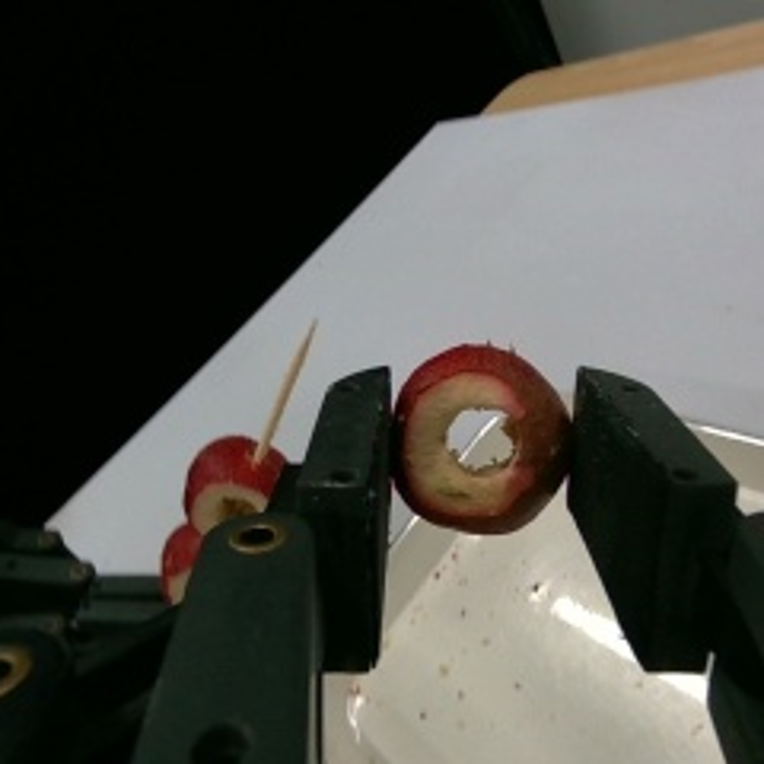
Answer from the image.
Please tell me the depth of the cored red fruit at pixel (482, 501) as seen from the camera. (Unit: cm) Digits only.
9
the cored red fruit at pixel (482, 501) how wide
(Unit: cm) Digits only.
2
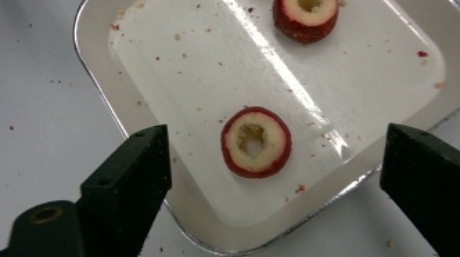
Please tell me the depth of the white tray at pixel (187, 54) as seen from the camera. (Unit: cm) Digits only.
16
